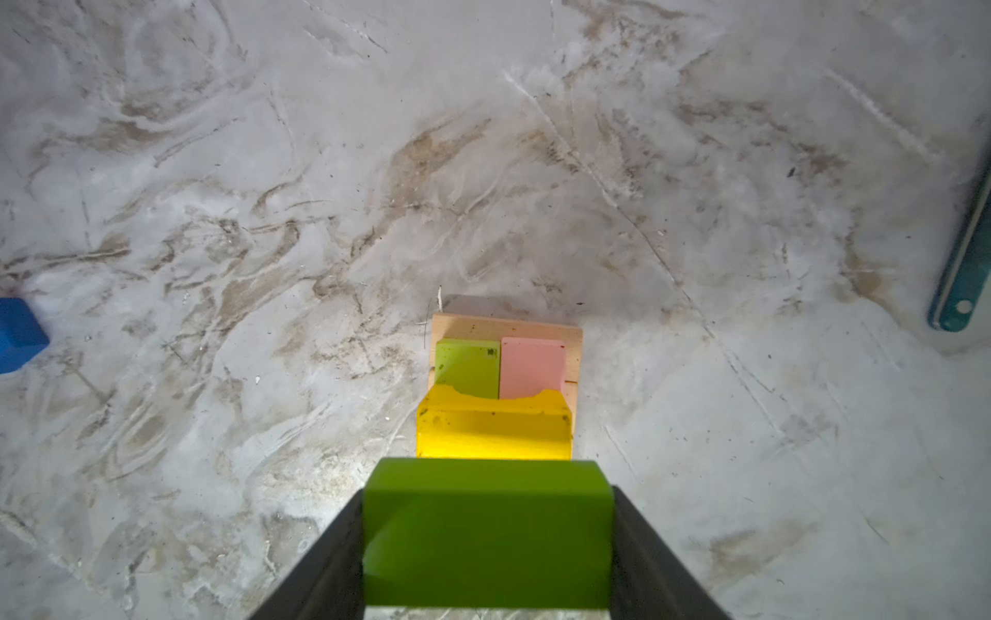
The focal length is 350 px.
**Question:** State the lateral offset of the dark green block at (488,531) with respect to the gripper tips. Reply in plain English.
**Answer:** Approximately 0.1 centimetres to the right.

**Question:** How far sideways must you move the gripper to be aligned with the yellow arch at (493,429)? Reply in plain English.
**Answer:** About 0.3 centimetres to the right, I think.

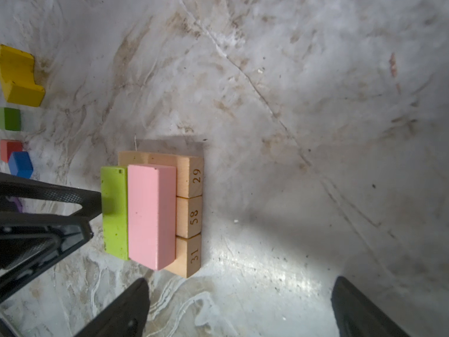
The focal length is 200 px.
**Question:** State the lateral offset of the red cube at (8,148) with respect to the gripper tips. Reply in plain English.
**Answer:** Approximately 32.6 centimetres to the left.

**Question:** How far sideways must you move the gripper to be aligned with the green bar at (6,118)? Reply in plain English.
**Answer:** About 32.6 centimetres to the left, I think.

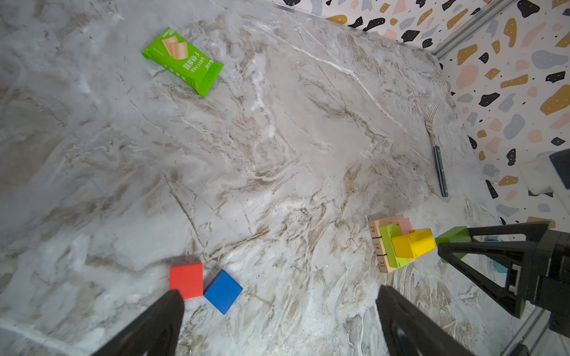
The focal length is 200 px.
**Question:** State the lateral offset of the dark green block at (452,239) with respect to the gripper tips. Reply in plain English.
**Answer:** Approximately 21.6 centimetres to the right.

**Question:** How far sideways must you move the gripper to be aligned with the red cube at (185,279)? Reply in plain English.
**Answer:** About 9.4 centimetres to the left, I think.

